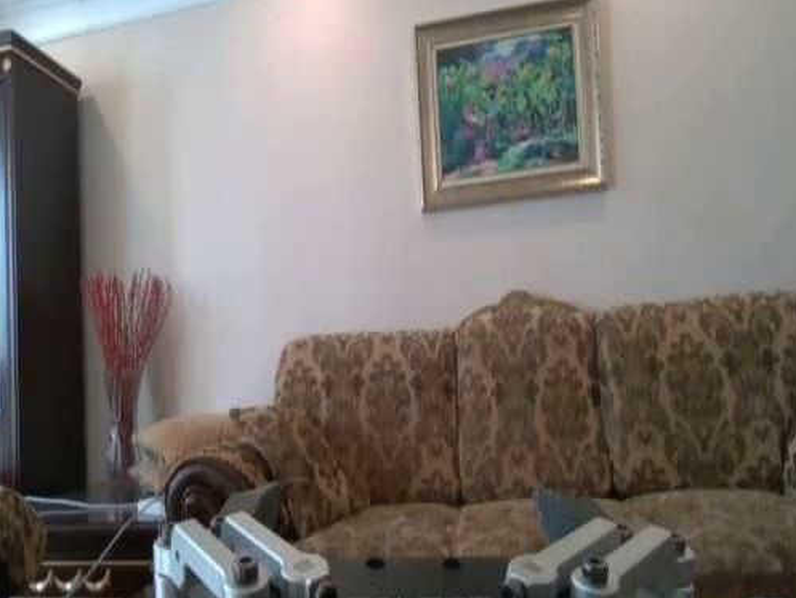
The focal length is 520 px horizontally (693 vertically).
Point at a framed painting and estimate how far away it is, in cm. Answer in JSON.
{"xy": [510, 93], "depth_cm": 228.1}
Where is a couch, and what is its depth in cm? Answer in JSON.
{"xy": [692, 414], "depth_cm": 174.9}
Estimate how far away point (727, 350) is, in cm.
176.8
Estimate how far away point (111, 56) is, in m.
2.709
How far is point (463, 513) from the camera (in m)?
1.719
